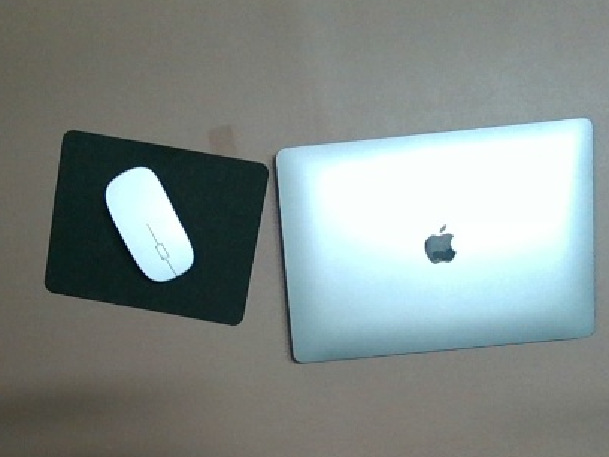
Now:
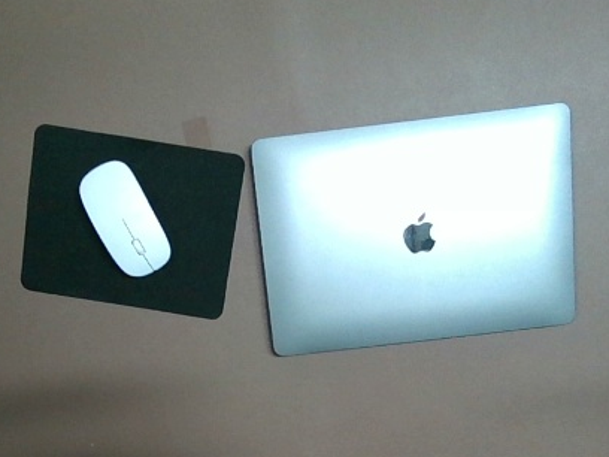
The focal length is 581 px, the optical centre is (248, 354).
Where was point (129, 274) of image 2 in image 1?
[152, 278]
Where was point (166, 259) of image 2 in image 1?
[189, 264]
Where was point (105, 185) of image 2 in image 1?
[130, 191]
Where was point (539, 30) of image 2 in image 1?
[563, 46]
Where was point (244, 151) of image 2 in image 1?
[268, 160]
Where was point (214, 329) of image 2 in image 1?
[234, 335]
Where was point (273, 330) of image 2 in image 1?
[293, 337]
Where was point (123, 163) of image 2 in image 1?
[148, 169]
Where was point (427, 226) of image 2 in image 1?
[448, 237]
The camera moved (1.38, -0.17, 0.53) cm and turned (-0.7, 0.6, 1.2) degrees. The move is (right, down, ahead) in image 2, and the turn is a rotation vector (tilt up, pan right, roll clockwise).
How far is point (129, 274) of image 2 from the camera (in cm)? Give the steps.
Same point in image 1: (152, 278)
Lens distortion: small
Corrected for the turn = (152, 278) rotated by (0.7, -0.6, -1.2) degrees = (144, 273)
Shift in x = 144 - 129 = 15 px
Pixels from centre = 144 - 248 = -104 px
Depth = (focal length * move right - pixels from centre * move ahead) / shift = (581 * 1.38 - (-104) * 0.53) / 15 = (801.78 - (-55.12)) / 15 = 856.9 / 15 = 57.1 cm
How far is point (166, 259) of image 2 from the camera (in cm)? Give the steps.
Same point in image 1: (189, 264)
Lens distortion: small
Corrected for the turn = (189, 264) rotated by (0.7, -0.6, -1.2) degrees = (181, 258)
Shift in x = 181 - 166 = 15 px
Pixels from centre = 181 - 248 = -67 px
Depth = (focal length * move right - pixels from centre * move ahead) / shift = (581 * 1.38 - (-67) * 0.53) / 15 = (801.78 - (-35.51)) / 15 = 837.29 / 15 = 55.8 cm
